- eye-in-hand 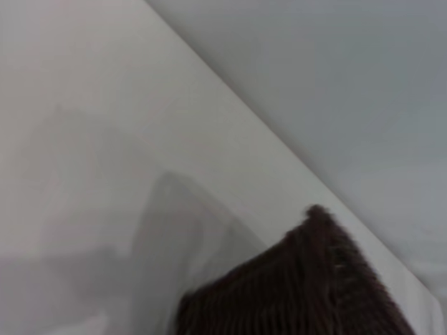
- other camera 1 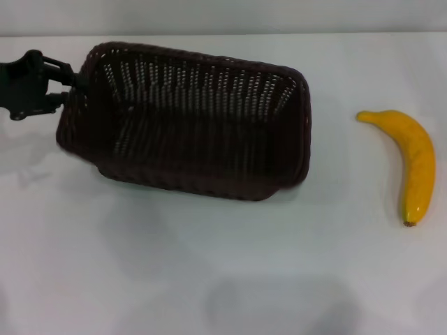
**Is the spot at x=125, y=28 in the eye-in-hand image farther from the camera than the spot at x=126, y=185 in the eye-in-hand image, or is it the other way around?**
spot at x=125, y=28 in the eye-in-hand image

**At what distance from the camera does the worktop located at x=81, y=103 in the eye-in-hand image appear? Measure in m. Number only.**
0.316

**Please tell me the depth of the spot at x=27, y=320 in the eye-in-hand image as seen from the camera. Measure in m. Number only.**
0.243

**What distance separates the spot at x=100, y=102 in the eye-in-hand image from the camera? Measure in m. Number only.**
0.330

